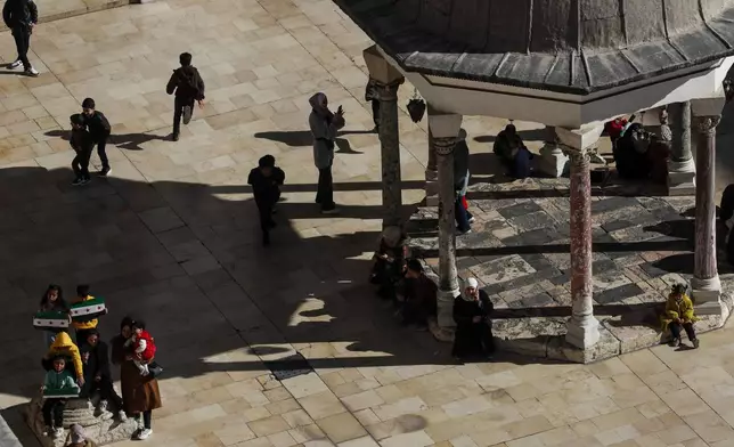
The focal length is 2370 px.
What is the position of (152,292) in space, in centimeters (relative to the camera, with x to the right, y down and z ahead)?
(-357, 115, 3947)

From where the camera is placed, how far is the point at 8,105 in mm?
45281

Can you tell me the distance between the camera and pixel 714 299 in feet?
125

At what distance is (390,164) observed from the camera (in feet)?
129

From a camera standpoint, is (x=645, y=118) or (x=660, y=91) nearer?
(x=660, y=91)

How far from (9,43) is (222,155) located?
6504 mm

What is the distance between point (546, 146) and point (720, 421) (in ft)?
25.7

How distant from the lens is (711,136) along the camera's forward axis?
3684 centimetres

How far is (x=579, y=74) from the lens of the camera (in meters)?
34.5

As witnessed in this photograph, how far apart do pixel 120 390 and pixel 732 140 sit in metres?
12.9

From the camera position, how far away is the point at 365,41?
4700 centimetres

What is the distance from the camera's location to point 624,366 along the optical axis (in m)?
37.2

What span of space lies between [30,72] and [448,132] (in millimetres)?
12555

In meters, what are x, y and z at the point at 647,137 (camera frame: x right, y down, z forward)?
(4.91, -1.50, 41.47)

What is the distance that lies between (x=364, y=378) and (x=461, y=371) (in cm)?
152

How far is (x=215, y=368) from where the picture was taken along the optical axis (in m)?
37.6

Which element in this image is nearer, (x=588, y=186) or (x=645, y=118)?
(x=588, y=186)

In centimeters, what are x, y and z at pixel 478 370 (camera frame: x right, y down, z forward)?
(174, 230, 3728)

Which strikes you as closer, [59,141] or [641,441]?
[641,441]

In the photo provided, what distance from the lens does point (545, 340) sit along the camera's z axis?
123ft

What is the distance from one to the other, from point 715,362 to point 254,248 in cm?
832
